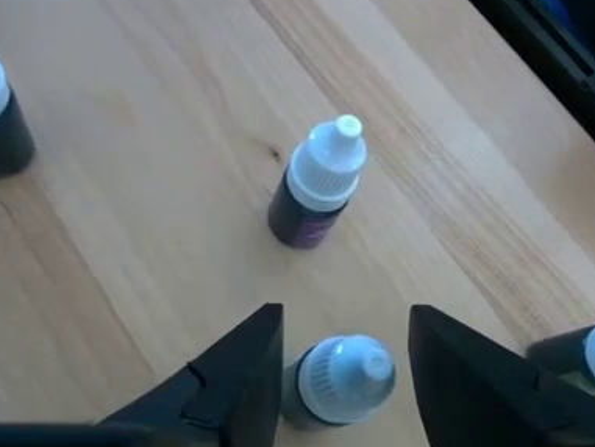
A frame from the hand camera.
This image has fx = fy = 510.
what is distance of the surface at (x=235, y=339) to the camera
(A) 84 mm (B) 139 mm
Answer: A
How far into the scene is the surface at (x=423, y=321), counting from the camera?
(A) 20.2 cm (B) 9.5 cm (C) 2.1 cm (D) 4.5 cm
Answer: B
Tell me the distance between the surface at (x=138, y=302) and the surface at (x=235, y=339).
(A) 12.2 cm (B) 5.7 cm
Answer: B
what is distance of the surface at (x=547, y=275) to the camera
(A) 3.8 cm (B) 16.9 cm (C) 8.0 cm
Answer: B
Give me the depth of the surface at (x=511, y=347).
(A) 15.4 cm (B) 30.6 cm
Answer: A
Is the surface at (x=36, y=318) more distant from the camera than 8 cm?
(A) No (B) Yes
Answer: B
